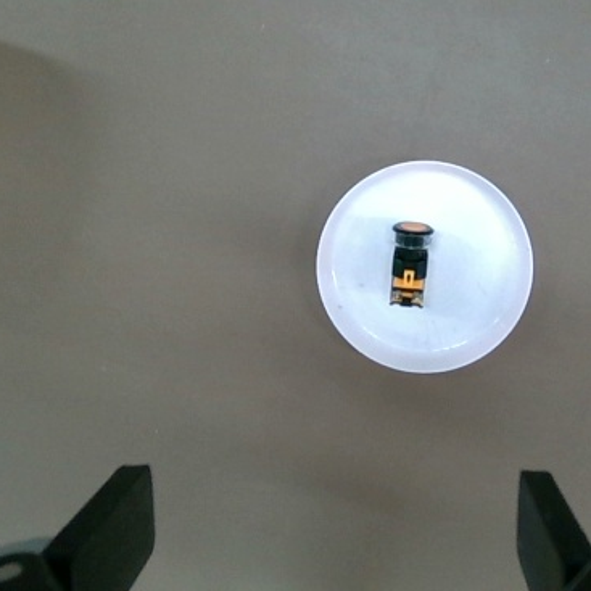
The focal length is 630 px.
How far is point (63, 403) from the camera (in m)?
0.60
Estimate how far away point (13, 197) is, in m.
0.57
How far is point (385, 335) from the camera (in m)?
0.56
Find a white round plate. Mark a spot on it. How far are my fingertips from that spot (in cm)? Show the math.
Where the fingertips would meet: at (341, 485), depth: about 16.4 cm
White round plate: at (480, 252), depth: about 54.3 cm
Forward = object depth - fingertip depth = 54.3 - 16.4 = 37.9 cm
Right of the fingertips: about 9.6 cm
Down from the fingertips: about -6.6 cm
Total distance = sqrt(forward^2 + right^2 + down^2) = sqrt(37.9^2 + 9.6^2 + (-6.6)^2) = 39.7 cm
